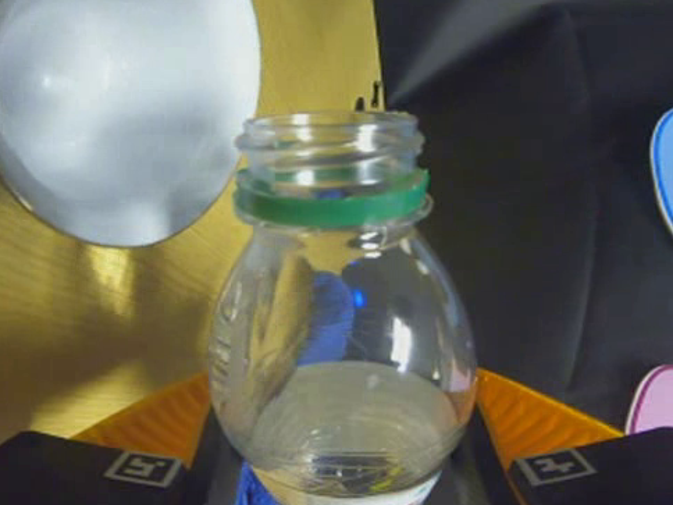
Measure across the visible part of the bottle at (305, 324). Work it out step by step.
Actual span: about 5.8 cm
Opposite edges: (213, 324), (467, 324)
Span in the image = 467 - 213 = 254 px
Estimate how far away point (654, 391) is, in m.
0.381
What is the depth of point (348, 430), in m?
0.092
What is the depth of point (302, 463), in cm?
9.3
